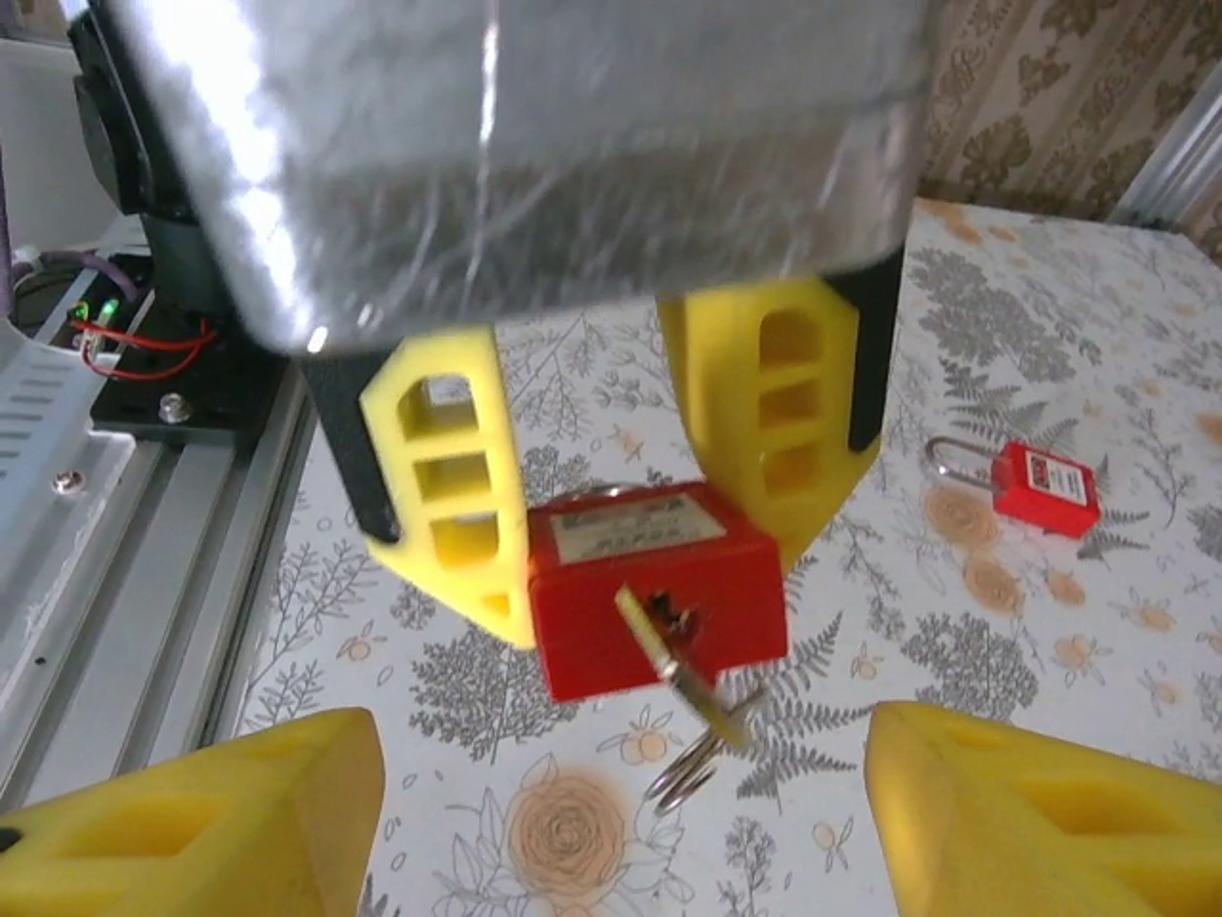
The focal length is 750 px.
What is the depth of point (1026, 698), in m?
0.31
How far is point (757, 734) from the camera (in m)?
0.28
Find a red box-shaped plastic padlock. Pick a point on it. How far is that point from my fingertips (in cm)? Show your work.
Where the fingertips would meet: at (626, 742), depth: about 9.3 cm
Red box-shaped plastic padlock: at (690, 554), depth: about 11.1 cm
Ahead = object depth - fingertip depth = 11.1 - 9.3 = 1.8 cm
Right of the fingertips: about 1.0 cm
Down from the fingertips: about -2.1 cm
Total distance = sqrt(ahead^2 + right^2 + down^2) = sqrt(1.8^2 + 1.0^2 + (-2.1)^2) = 2.9 cm
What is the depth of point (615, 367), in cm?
41.5
